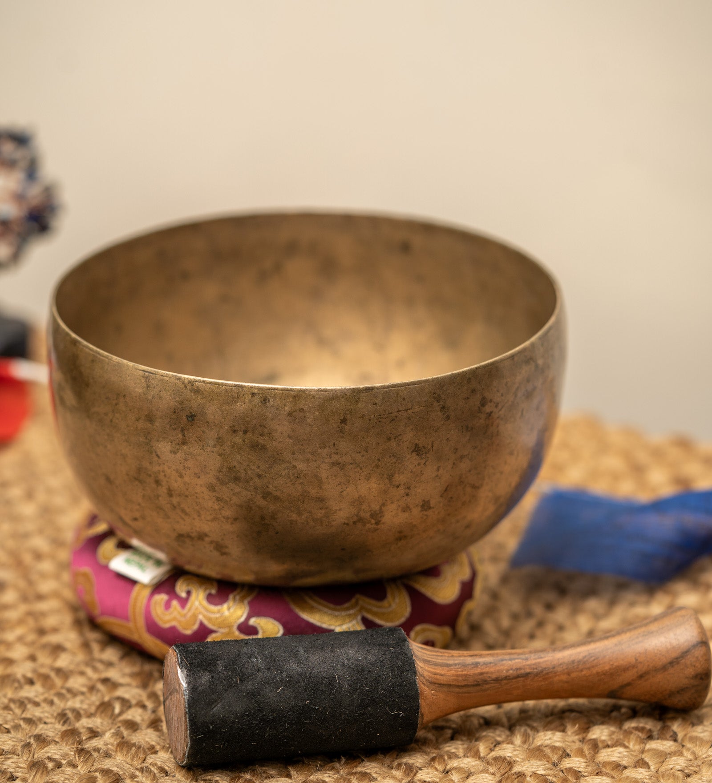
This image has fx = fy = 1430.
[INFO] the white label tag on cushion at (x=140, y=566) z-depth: 55.4 centimeters.
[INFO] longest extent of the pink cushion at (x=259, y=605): 14.8 centimeters.
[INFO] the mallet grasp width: 3.8 centimeters.
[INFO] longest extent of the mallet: 18.3 centimeters.
